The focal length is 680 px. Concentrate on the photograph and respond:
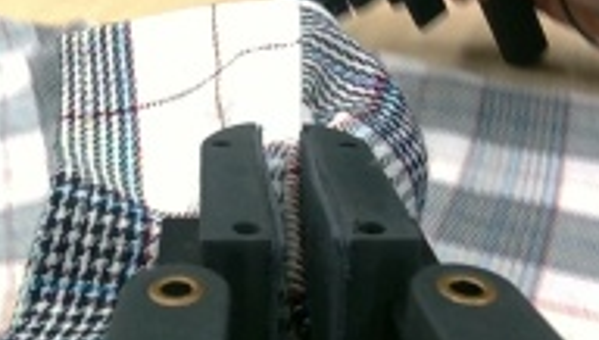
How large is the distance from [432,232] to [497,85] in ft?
0.37

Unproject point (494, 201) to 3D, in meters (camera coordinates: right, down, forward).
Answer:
(0.077, 0.012, 0.281)

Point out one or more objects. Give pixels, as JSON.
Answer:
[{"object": "sleeve cuff", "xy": [251, 92]}]

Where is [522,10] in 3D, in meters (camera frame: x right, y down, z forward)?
(0.109, -0.079, 0.343)

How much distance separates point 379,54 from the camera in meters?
0.39

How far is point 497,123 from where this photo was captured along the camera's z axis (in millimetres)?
322

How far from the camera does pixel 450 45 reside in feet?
1.29

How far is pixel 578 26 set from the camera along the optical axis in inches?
13.30

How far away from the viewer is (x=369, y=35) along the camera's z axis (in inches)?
16.25

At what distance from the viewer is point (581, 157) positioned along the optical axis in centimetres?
29.9

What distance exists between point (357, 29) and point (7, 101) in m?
0.21

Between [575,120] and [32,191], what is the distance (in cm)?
24.5

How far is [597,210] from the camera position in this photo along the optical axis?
274 millimetres

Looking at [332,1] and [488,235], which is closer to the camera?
[488,235]

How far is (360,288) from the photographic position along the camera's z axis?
77mm

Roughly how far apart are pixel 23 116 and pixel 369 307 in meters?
0.30
